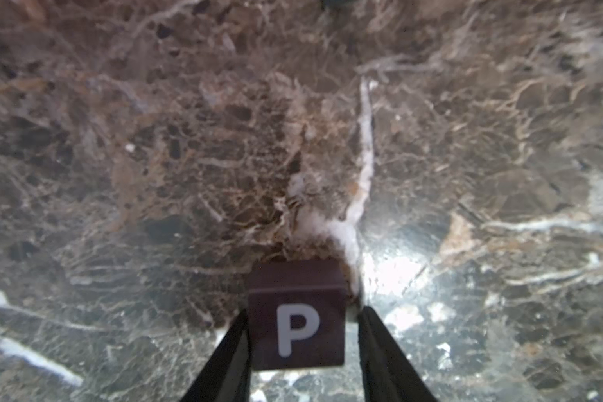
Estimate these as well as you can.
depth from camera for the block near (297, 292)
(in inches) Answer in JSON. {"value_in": 3.1}
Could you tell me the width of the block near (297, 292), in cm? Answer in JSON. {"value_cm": 2.9}
